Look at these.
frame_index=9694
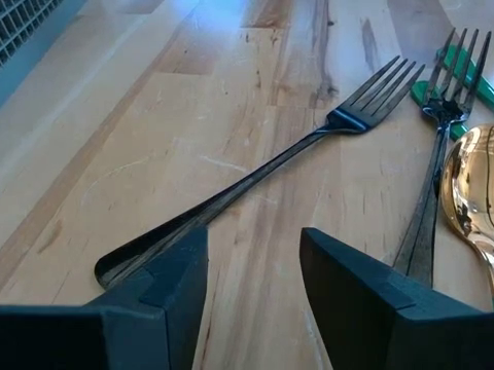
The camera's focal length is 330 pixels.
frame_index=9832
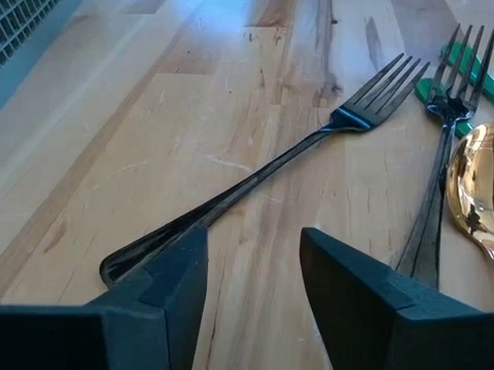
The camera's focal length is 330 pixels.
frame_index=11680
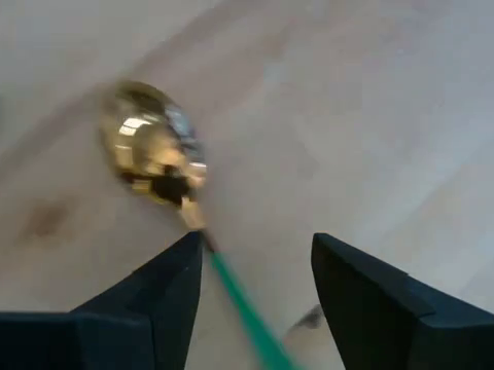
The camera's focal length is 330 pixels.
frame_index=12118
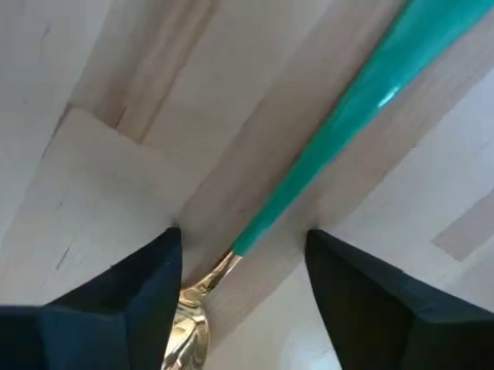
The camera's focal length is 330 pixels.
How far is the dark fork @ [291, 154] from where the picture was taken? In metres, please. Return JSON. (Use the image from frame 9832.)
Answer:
{"answer_m": 0.175}
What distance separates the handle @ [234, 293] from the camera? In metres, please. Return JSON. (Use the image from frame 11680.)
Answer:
{"answer_m": 0.139}
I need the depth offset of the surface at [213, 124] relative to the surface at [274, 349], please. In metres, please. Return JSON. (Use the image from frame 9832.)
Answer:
{"answer_m": 0.086}
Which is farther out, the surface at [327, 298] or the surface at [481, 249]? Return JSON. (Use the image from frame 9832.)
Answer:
{"answer": "surface at [481, 249]"}
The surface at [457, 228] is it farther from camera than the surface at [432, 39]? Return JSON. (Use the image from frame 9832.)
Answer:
{"answer": false}
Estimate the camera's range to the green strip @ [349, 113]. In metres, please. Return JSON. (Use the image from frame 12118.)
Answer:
{"answer_m": 0.084}
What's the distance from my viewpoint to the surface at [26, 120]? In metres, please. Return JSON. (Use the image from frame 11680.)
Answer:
{"answer_m": 0.122}
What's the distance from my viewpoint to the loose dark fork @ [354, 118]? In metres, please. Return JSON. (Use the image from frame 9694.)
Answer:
{"answer_m": 0.193}
